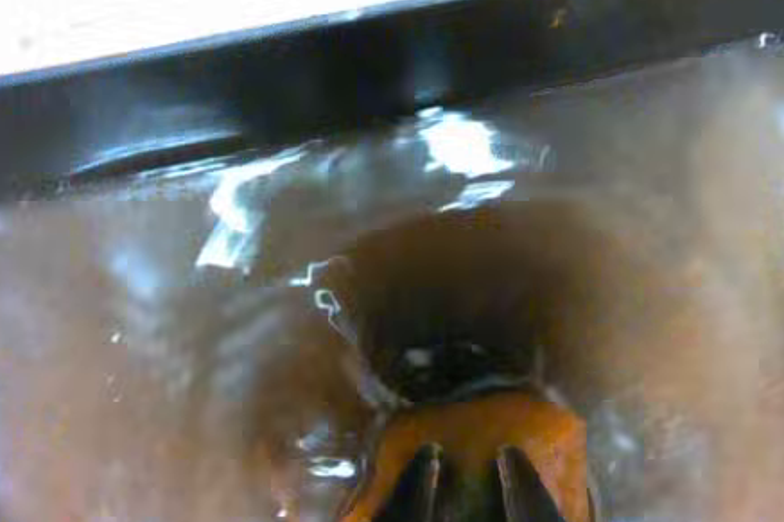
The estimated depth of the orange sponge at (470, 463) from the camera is 90mm.
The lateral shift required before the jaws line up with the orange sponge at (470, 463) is 1mm to the right.
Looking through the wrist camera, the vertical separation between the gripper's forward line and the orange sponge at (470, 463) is 6mm up.
